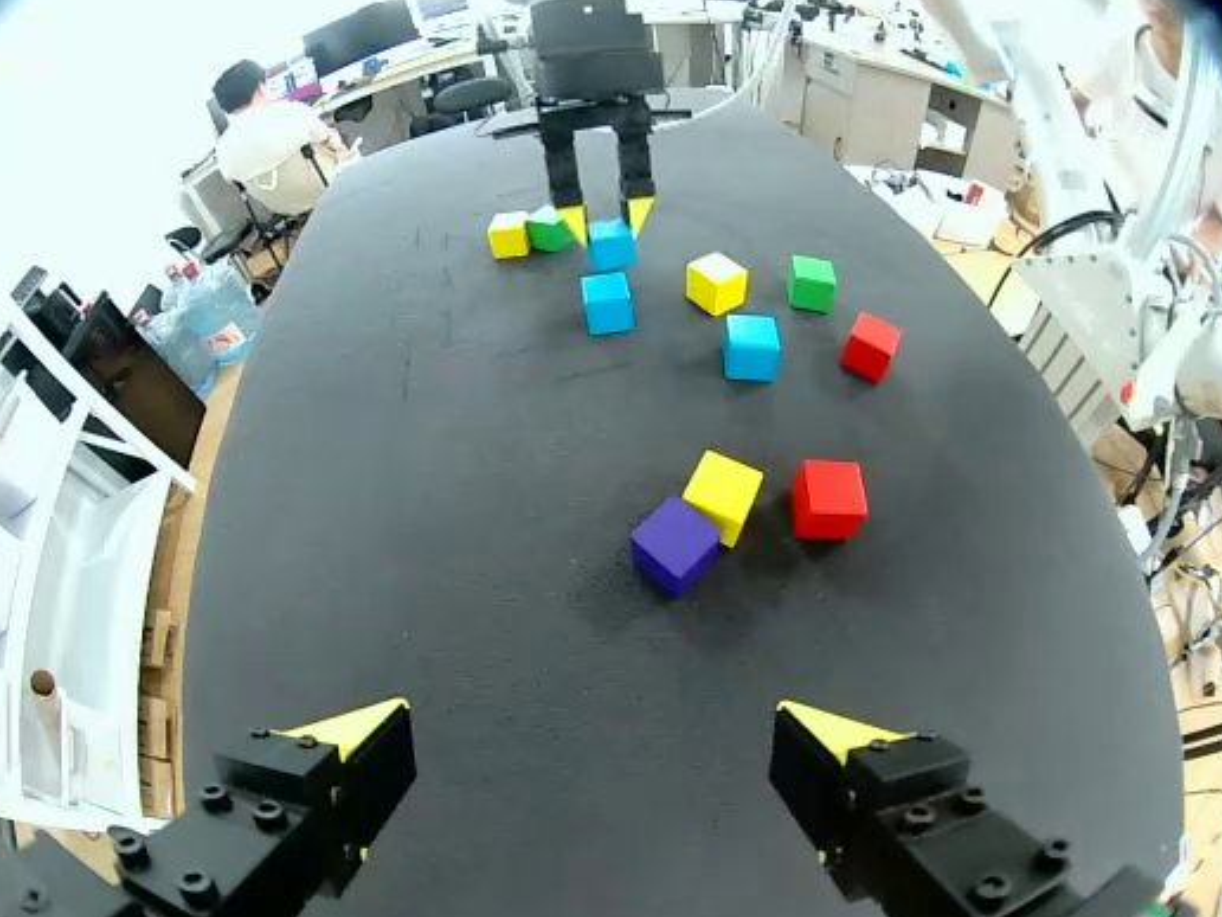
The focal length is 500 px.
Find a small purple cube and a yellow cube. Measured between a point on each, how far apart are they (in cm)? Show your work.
Small purple cube: at (676, 541), depth ~ 21.8 cm
Yellow cube: at (723, 486), depth ~ 22.6 cm
Difference across the image ~ 3.5 cm
Depth difference = 22.6 - 21.8 = 0.8 cm
Total distance = sqrt(difference across the image**2 + depth difference**2) = sqrt(3.5**2 + 0.8**2) = 3.6 cm
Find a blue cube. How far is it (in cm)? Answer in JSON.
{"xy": [754, 349], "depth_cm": 26.7}
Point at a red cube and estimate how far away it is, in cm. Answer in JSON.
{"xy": [830, 486], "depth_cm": 22.1}
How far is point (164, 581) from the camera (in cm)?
117.1
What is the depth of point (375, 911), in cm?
17.7
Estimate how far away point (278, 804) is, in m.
0.06
